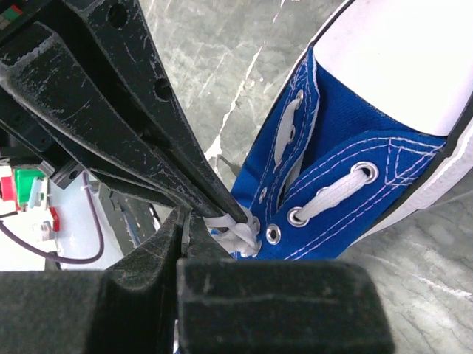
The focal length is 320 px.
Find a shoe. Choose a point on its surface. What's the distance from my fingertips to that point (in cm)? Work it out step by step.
Where the fingertips would meet: pixel (187, 215), depth: about 14.9 cm
Shoe: pixel (386, 119), depth: about 11.5 cm
Ahead = object depth - fingertip depth = 11.5 - 14.9 = -3.4 cm
Right of the fingertips: about 7.3 cm
Down from the fingertips: about -3.9 cm
Straight-line distance = sqrt(ahead^2 + right^2 + down^2) = sqrt((-3.4)^2 + 7.3^2 + (-3.9)^2) = 8.9 cm
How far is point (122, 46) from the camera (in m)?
0.11
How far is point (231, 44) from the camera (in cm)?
24.2
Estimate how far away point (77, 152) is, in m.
0.14
